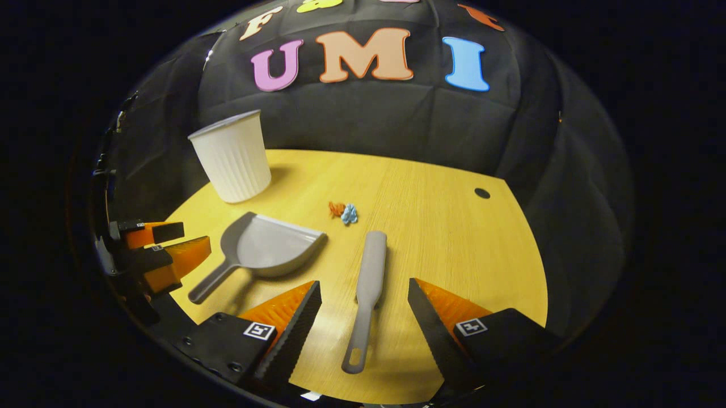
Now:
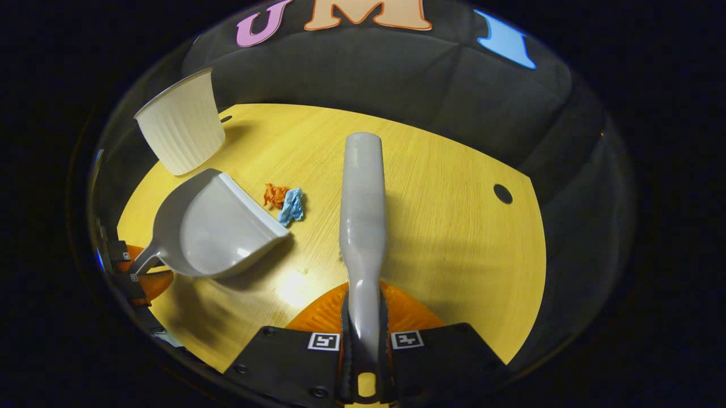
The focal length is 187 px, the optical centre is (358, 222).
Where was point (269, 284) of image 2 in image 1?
[343, 262]
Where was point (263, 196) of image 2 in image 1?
[328, 209]
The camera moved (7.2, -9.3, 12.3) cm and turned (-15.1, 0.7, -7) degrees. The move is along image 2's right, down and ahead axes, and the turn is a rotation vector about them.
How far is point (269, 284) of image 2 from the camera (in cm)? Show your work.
Same point in image 1: (343, 262)
Lens distortion: too large to triangulate
Depth ≈ 18.9 cm
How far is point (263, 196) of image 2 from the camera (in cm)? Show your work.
Same point in image 1: (328, 209)
Lens distortion: too large to triangulate
Depth ≈ 24.8 cm
